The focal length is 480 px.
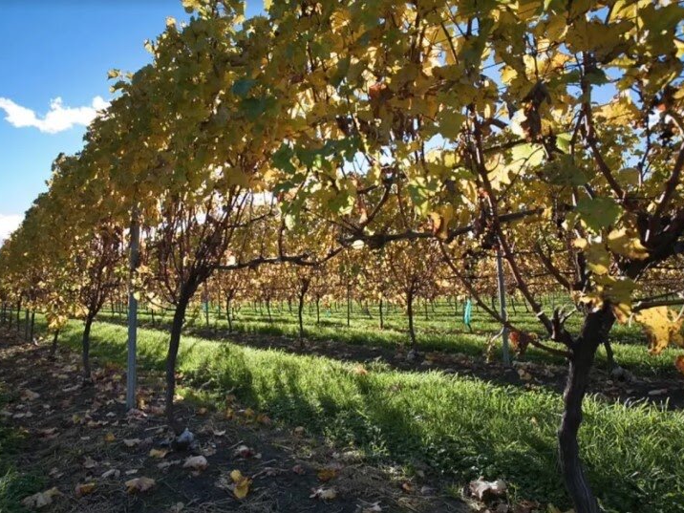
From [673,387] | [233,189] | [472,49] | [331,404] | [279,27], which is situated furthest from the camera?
[673,387]

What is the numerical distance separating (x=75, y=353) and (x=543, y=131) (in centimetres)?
1282

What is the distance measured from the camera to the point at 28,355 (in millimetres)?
11902

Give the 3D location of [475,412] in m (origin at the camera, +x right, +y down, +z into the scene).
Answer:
(1.34, 1.57, 4.85)

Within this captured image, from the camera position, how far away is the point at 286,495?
136 inches

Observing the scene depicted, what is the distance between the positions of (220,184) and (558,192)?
176cm

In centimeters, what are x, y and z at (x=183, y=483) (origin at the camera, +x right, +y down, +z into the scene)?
(-119, 171, 356)

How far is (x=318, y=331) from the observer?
1595cm

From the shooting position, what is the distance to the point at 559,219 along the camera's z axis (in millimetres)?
2041

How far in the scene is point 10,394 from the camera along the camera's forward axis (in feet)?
22.2

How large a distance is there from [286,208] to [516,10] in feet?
3.07

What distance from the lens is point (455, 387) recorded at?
19.7 ft

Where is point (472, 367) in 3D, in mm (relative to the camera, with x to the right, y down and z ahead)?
(2610, 2225, 9682)

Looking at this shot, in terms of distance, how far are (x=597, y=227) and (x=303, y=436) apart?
446 cm

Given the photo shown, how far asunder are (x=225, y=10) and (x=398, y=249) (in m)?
9.31

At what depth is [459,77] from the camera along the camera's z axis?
4.84 feet

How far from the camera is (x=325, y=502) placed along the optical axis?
3400 mm

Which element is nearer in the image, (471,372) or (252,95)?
(252,95)

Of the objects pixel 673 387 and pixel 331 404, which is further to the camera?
pixel 673 387

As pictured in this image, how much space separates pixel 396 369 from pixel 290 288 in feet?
40.8

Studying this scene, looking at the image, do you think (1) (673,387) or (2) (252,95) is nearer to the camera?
(2) (252,95)

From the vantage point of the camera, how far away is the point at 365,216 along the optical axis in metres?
2.34

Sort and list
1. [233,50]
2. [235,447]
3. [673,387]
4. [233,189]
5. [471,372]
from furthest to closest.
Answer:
[471,372], [673,387], [235,447], [233,189], [233,50]
